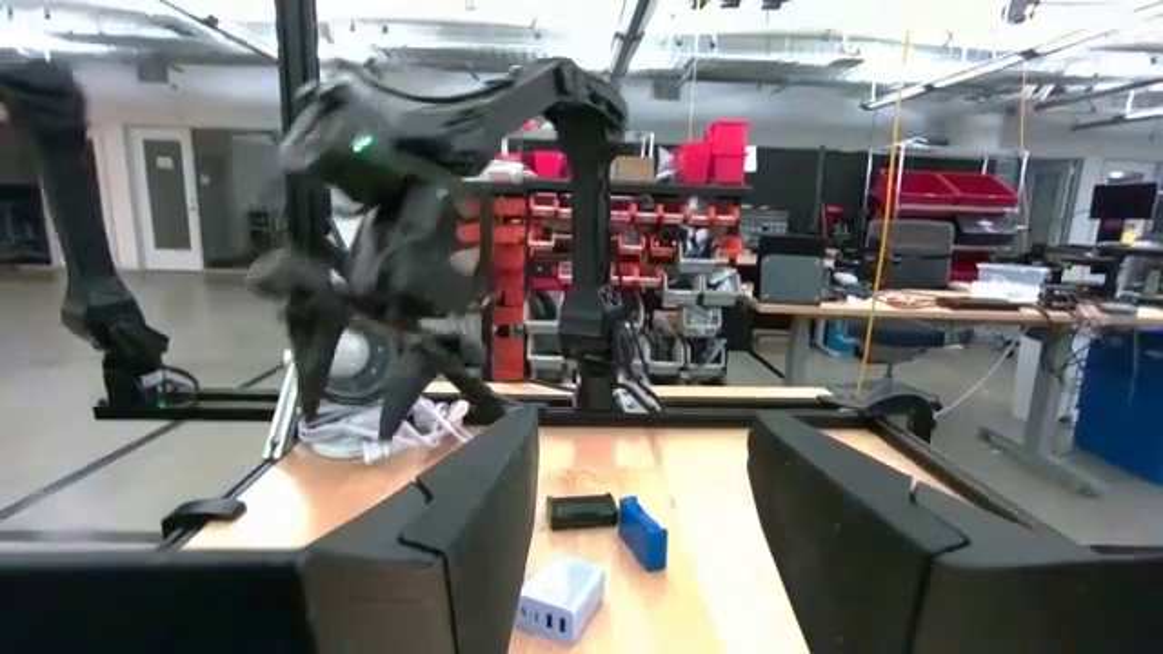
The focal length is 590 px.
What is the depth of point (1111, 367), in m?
2.58
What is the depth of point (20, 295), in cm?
473.9
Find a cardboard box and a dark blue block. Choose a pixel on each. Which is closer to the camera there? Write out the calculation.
Cardboard box: at (631, 169), depth ~ 245.9 cm
Dark blue block: at (640, 533), depth ~ 47.8 cm
Comparison: 47.8 < 245.9
Closer to the camera: dark blue block
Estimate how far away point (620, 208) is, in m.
2.44
